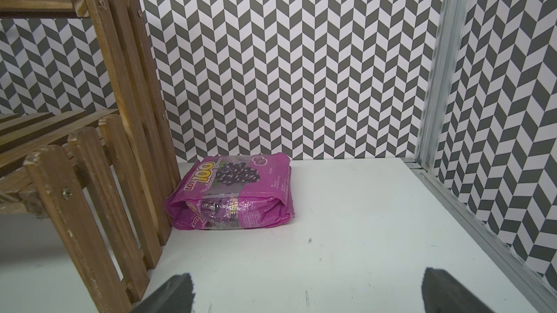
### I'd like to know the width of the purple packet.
Somewhere near 16.7 cm.

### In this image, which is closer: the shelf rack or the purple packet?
It looks like the shelf rack is nearer.

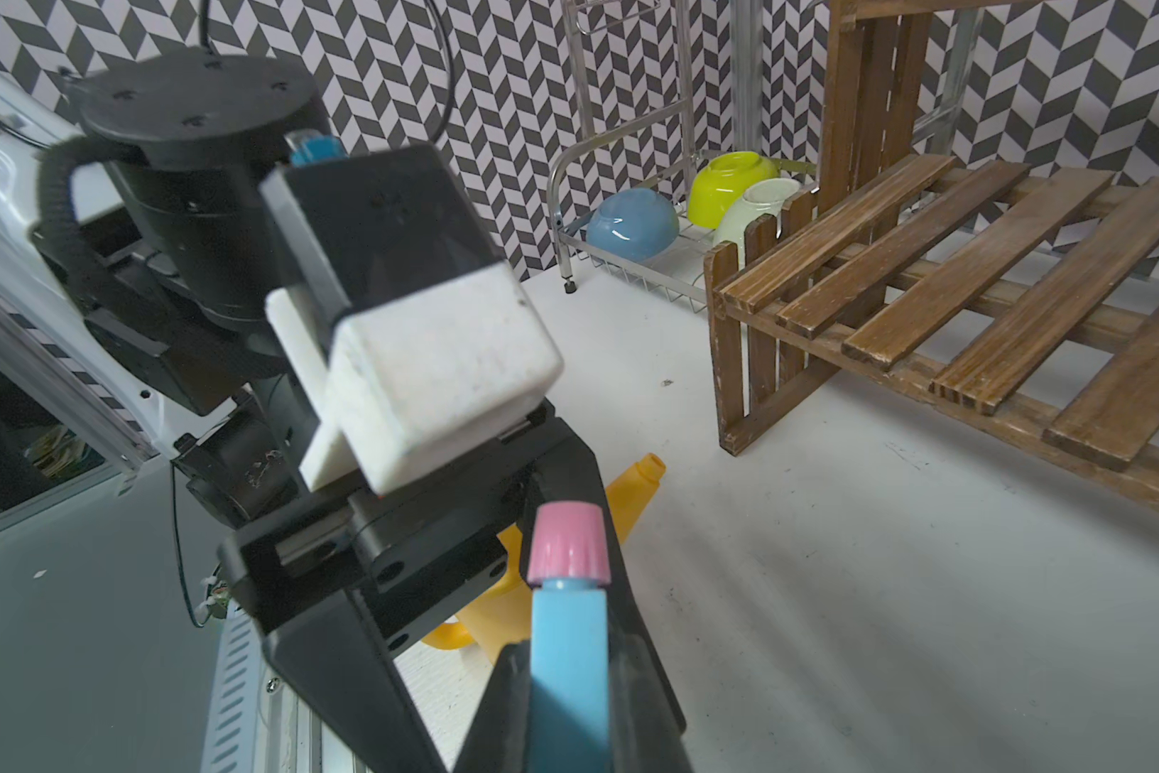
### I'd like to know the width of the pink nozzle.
Somewhere near 1.5 cm.

